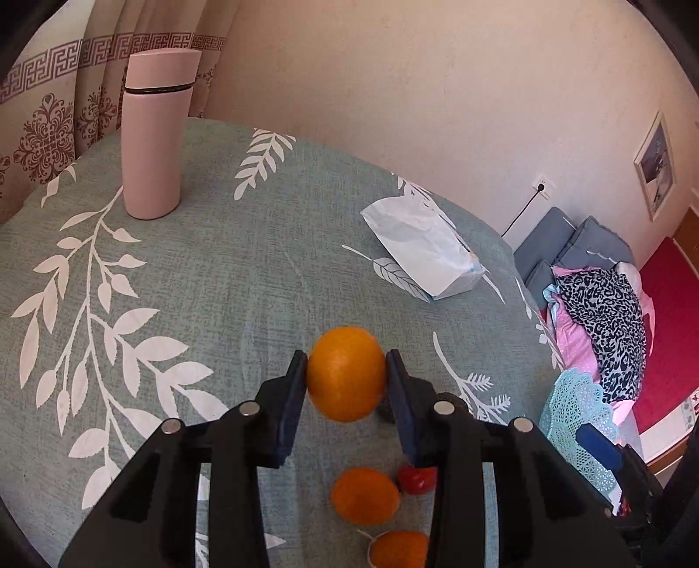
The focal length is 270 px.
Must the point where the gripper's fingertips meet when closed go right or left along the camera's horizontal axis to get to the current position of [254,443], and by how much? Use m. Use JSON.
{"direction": "left", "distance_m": 0.026}

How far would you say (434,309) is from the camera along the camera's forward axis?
282 millimetres

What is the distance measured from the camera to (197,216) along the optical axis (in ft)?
0.76

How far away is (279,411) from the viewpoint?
0.252 feet

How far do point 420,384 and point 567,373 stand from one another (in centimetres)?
28.9

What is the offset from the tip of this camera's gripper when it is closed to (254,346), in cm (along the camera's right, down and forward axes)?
(-6.5, 0.6, 5.0)

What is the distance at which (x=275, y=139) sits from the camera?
13.62 inches

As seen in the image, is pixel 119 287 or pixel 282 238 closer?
pixel 119 287

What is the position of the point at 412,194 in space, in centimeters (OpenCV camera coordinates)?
(11.1, -15.8, 42.0)

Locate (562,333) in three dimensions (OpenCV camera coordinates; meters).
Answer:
(1.119, 0.228, 1.041)

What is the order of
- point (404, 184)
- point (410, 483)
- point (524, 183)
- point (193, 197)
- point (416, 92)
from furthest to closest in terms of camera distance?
point (524, 183)
point (416, 92)
point (404, 184)
point (193, 197)
point (410, 483)

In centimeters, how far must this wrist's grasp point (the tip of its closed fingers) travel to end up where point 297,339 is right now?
7.8

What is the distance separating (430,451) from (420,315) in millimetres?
210

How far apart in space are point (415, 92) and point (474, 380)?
3.093 ft

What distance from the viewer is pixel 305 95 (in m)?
0.73

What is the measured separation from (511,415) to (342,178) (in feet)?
1.23

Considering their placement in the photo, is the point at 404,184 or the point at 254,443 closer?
the point at 254,443

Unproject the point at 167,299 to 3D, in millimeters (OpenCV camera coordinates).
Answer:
(-133, 8, 168)

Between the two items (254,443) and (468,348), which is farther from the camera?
(468,348)

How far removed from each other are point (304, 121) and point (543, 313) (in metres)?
1.51

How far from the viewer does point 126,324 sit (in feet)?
0.46

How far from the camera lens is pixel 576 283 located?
3.550 feet

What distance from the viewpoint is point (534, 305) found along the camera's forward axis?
0.43m

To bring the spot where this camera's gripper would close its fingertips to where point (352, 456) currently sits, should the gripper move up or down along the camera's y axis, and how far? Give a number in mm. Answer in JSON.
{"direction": "down", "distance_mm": 79}

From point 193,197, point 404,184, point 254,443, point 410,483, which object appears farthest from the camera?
point 404,184

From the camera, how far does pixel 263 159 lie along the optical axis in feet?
1.04

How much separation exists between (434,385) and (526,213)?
4.596 feet
